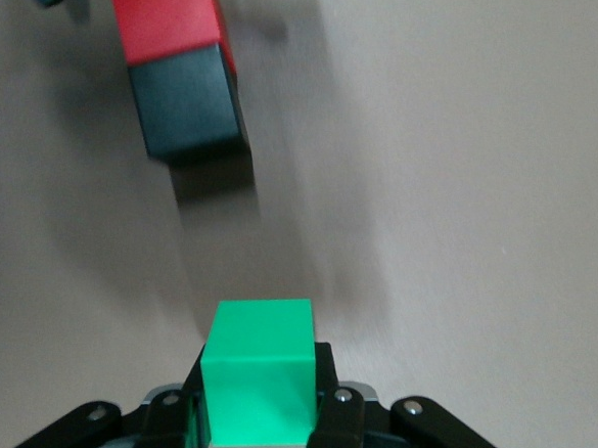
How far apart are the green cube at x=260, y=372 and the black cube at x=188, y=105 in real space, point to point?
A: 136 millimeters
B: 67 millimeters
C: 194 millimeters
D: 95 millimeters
D: 95 millimeters
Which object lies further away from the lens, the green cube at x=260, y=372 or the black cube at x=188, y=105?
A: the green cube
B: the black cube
B: the black cube
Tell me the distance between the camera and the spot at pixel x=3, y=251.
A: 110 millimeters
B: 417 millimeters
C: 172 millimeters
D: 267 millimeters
C: 172 millimeters
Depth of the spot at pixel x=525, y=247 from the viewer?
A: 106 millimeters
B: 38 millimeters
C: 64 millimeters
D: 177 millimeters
D: 177 millimeters
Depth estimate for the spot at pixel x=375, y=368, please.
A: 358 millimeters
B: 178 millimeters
B: 178 millimeters
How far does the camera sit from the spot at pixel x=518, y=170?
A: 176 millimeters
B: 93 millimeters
A: 176 millimeters
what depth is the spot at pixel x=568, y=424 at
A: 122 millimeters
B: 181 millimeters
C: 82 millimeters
B: 181 millimeters
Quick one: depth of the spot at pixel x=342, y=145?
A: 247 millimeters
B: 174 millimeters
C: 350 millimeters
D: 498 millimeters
B: 174 millimeters
